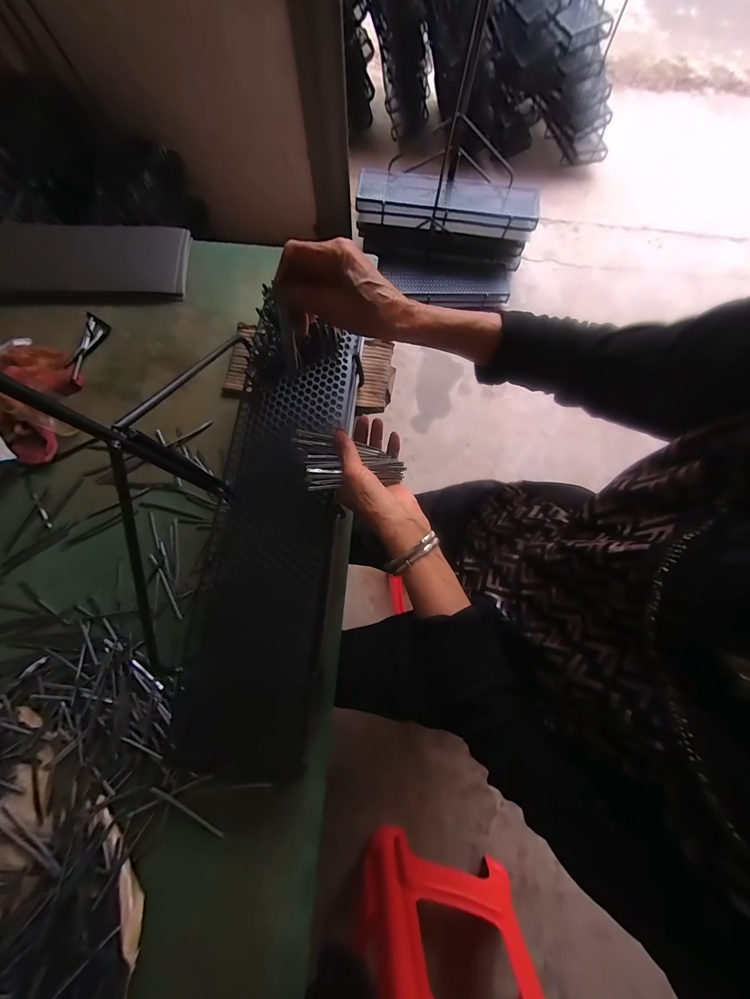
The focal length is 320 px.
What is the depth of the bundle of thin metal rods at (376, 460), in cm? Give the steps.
Edges: (296, 453), (404, 475)
True size ≈ 12.8 cm
Size in pixels = √((404 − 296)² + (475 − 453)²) = 110 px
Depth = focal length × true size ÷ size in pixels = 320 × 12.8 ÷ 110 = 37.2 cm
